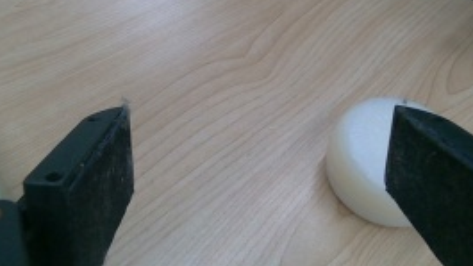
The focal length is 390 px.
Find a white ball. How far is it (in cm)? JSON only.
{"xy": [359, 140], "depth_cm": 19.0}
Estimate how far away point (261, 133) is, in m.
0.234
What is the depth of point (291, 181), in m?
0.215
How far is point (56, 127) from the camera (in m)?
0.234
